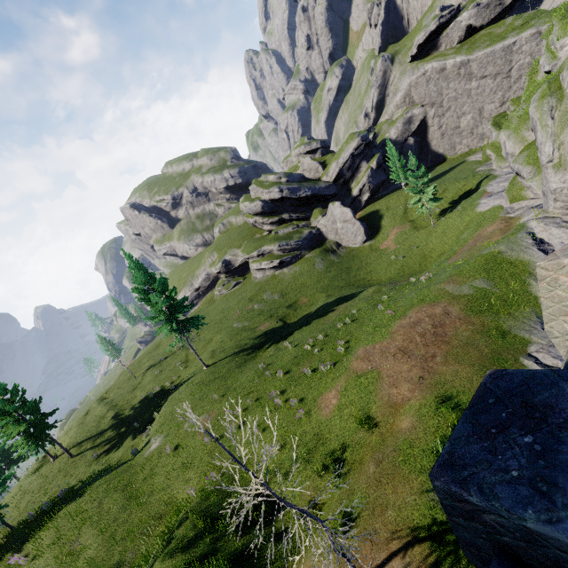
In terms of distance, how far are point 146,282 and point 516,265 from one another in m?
31.3

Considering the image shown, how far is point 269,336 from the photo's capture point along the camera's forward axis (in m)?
34.6

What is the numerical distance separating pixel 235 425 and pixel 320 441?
295 inches

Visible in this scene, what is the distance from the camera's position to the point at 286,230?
54.4 metres

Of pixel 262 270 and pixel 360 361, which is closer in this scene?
pixel 360 361

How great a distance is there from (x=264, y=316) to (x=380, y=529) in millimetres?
31394

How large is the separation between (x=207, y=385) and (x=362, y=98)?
72874 mm

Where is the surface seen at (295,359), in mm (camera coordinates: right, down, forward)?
(1058, 6701, 25078)

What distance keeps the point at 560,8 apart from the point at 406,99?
85.6ft

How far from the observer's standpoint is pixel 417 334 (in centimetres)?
1800

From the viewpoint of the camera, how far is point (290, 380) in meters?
21.4

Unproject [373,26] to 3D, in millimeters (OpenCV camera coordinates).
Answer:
(22240, -64284, 70812)

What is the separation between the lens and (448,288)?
2022 cm

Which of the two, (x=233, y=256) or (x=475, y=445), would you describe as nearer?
(x=475, y=445)

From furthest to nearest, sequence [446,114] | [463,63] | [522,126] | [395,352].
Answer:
[446,114] → [463,63] → [522,126] → [395,352]

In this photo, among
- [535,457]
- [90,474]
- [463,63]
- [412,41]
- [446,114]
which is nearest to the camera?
[535,457]

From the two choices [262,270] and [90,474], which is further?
[262,270]

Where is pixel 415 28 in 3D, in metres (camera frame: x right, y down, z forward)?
(30.66, -59.35, 66.06)

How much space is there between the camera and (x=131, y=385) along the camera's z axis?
40.9 meters

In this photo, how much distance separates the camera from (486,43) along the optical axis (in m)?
46.2

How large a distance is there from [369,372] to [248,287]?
37165mm

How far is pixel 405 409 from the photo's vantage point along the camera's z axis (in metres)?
14.4

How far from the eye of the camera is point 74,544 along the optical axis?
55.4 ft
